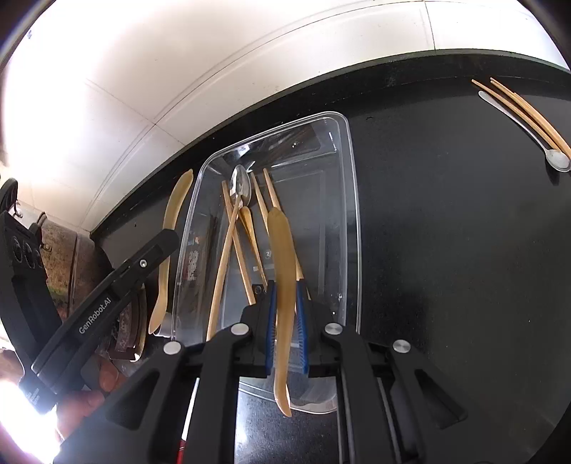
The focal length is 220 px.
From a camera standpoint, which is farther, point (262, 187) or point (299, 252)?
point (262, 187)

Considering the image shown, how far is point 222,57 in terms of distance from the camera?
0.710 feet

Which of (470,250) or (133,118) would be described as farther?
(133,118)

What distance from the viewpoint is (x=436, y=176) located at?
0.175 meters

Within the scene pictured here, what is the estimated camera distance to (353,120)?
243 mm

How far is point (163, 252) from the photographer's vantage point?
160 mm

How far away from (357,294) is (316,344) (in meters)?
0.122

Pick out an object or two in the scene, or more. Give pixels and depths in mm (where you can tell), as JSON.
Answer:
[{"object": "container", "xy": [352, 214]}, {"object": "small metal spoon", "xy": [557, 159]}, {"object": "black worktop", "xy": [446, 250], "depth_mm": 154}]

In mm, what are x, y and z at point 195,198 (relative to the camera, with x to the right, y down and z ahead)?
(-131, -55, 302)

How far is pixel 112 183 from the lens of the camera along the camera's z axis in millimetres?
458

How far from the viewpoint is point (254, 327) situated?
0.085 m

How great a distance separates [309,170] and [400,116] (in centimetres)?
13.5

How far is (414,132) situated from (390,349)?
23.2cm

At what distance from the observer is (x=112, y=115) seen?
267 millimetres

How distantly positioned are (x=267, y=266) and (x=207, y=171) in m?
0.172

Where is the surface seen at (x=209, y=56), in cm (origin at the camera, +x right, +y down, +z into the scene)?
(-10.2, -24.2, 21.2)

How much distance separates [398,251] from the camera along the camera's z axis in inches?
6.94
